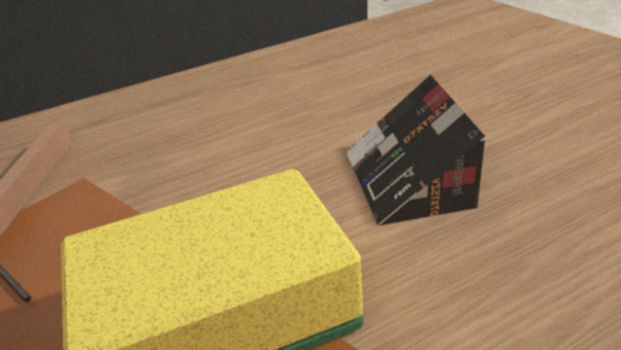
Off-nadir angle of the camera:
56°
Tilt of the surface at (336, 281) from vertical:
0°
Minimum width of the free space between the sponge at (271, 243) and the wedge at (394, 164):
1.3 inches
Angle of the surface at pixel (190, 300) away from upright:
90°
